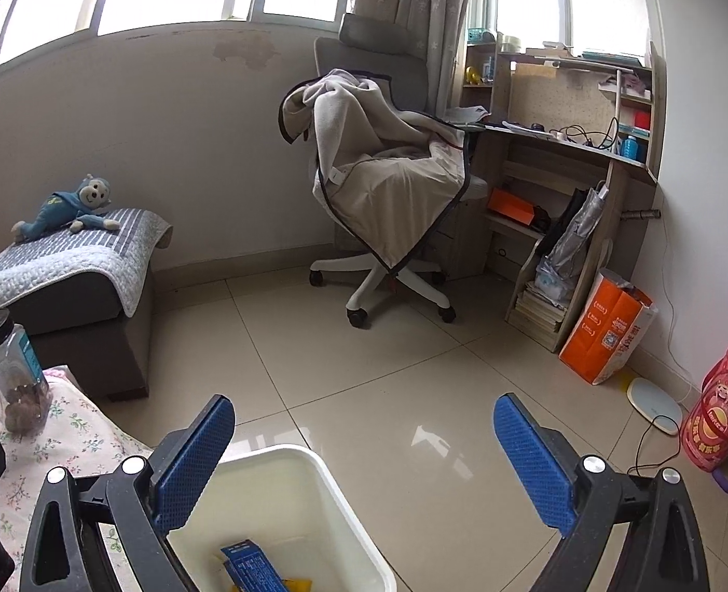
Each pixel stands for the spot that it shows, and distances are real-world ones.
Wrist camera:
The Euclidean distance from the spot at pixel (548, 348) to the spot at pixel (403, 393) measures 59.7 centimeters.
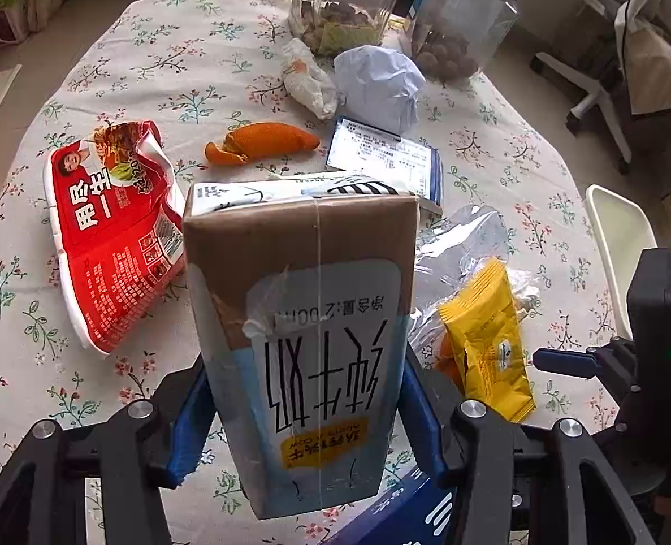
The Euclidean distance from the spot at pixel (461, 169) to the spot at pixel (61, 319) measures 34.5 centimeters.
